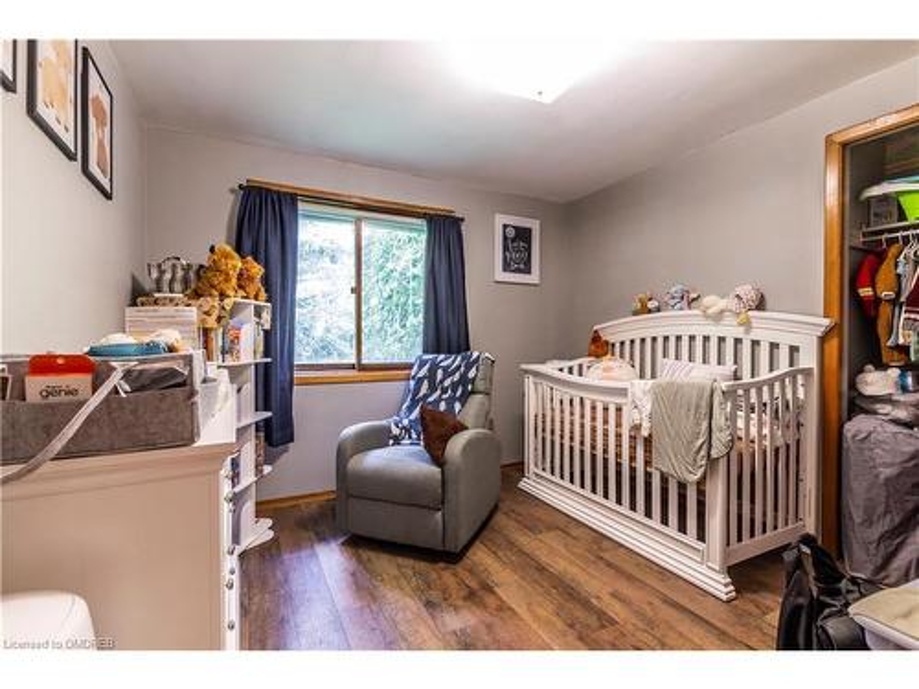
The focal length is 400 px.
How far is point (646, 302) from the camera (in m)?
2.859
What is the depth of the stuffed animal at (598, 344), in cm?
303.0
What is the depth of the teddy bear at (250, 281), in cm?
211.9
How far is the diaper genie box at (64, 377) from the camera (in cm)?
62.4
